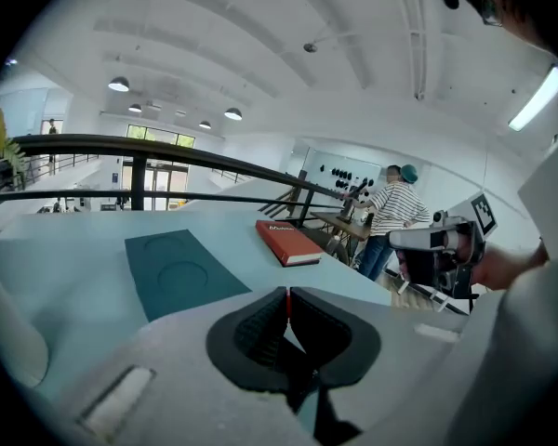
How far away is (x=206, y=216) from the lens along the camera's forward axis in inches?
22.69

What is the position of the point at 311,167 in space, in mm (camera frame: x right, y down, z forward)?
(1271, -2208, 5277)

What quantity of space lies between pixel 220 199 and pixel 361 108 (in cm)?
352.0

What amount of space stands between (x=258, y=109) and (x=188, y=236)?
6.186 metres

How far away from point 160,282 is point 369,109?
3.831m

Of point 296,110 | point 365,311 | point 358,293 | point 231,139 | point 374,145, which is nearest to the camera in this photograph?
point 365,311

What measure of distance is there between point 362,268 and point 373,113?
307.5cm

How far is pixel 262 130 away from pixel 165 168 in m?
5.012

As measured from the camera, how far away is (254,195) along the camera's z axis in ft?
8.892

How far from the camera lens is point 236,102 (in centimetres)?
419.2

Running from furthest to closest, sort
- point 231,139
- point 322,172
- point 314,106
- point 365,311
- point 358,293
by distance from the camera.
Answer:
1. point 231,139
2. point 322,172
3. point 314,106
4. point 358,293
5. point 365,311

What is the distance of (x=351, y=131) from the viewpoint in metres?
2.499

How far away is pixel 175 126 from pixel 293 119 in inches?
196.11

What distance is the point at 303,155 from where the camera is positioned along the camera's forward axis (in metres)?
5.105

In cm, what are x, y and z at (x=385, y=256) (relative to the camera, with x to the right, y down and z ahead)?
(120.5, 39.5, 134.3)

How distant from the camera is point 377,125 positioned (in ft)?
6.938

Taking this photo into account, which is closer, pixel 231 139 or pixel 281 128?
pixel 281 128

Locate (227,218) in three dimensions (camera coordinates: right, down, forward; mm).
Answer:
(-236, -19, 624)

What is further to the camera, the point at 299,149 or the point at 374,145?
the point at 299,149

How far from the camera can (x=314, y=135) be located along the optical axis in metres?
3.094

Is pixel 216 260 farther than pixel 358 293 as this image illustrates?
No

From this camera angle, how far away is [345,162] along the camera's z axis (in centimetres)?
440.7

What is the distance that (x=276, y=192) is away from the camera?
3.148m
